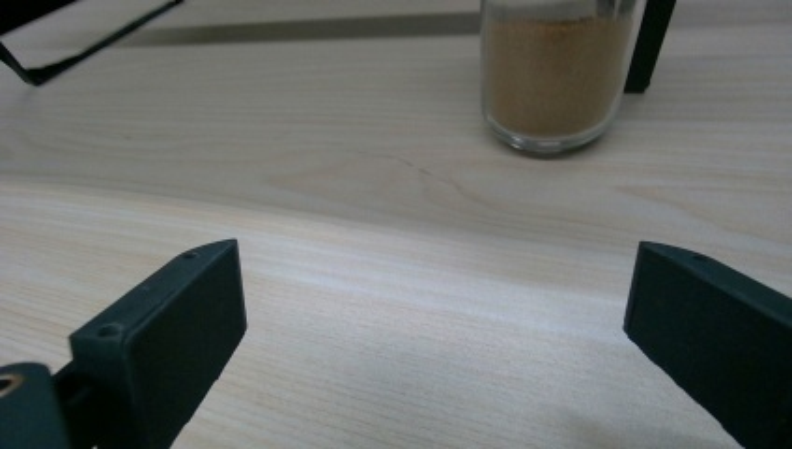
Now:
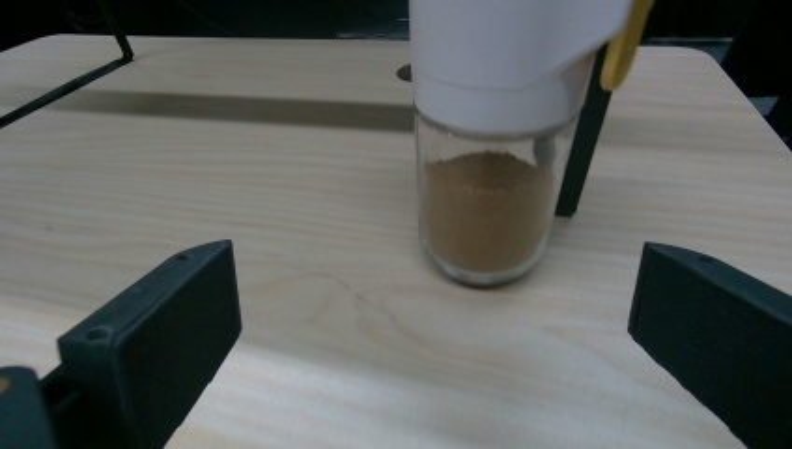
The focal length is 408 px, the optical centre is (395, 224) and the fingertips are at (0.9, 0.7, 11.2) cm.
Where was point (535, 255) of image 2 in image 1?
[606, 117]
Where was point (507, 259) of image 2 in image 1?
[576, 119]
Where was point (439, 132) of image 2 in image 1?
out of view
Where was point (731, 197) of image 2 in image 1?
out of view
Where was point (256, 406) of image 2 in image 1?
[328, 261]
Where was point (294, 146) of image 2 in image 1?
[347, 57]
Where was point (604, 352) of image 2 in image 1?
[685, 205]
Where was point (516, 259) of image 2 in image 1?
[586, 120]
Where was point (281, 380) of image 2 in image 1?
[351, 240]
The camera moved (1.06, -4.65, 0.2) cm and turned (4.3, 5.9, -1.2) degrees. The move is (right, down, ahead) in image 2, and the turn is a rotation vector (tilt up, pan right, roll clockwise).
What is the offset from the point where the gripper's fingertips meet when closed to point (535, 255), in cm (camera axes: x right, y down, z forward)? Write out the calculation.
Match in image 1: (606, 117)
Lens distortion: small
With the camera's turn undone = (606, 117) rotated by (-4.3, -5.9, 1.2) degrees = (554, 157)
Disparity in y = 157 - 255 = -98 px
Pixels from centre = 157 - 224 = -67 px
Depth = (focal length × move down - pixels from centre × move ahead) / disparity = (408 × (-4.65) - (-67) × 0.2) / (-98) = (-1897.2 - (-13.4)) / (-98) = -1883.8 / (-98) = 19.2 cm
Right of the camera = (x - centre x) × depth / focal length = (535 - 395) × 19.2 / 408 = 6.6 cm
Down from the camera = (y - centre y) × depth / focal length = (255 - 224) × 19.2 / 408 = 1.5 cm
Offset = (right, down, depth) - fingertips = (6.6, 1.5, 19.2) - (0.9, 0.7, 11.2) = (5.7, 0.8, 8.0) cm
Would the fingertips close on that exact spot? no
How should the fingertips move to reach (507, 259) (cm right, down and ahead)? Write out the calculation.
Match in image 1: (576, 119)
Lens distortion: small
With the camera's turn undone = (576, 119) rotated by (-4.3, -5.9, 1.2) degrees = (527, 158)
Disparity in y = 158 - 259 = -101 px
Pixels from centre = 158 - 224 = -66 px
Depth = (focal length × move down - pixels from centre × move ahead) / disparity = (408 × (-4.65) - (-66) × 0.2) / (-101) = (-1897.2 - (-13.2)) / (-101) = -1884 / (-101) = 18.7 cm
Right of the camera = (x - centre x) × depth / focal length = (507 - 395) × 18.7 / 408 = 5.1 cm
Down from the camera = (y - centre y) × depth / focal length = (259 - 224) × 18.7 / 408 = 1.6 cm
Offset = (right, down, depth) - fingertips = (5.1, 1.6, 18.7) - (0.9, 0.7, 11.2) = (4.2, 0.9, 7.5) cm
Would the fingertips close on that exact spot? no
